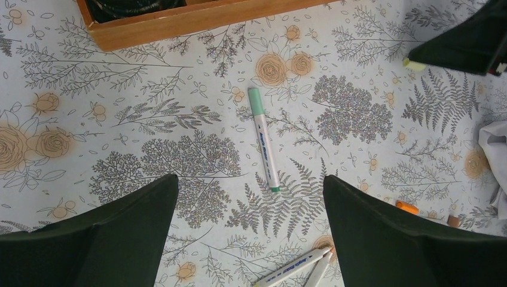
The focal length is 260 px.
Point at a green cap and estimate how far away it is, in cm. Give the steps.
Position in the image: (254, 95)
Opposite edges: (252, 88), (258, 114)
Size in pixels = √((258 − 252)² + (114 − 88)²) = 27 px
Real size ≈ 3.1 cm
Distance from the camera = focal length × real size ÷ size in pixels = 260 × 3.1 ÷ 27 = 29.9 cm
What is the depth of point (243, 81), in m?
0.298
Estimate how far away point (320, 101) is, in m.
0.327
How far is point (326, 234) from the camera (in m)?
0.331
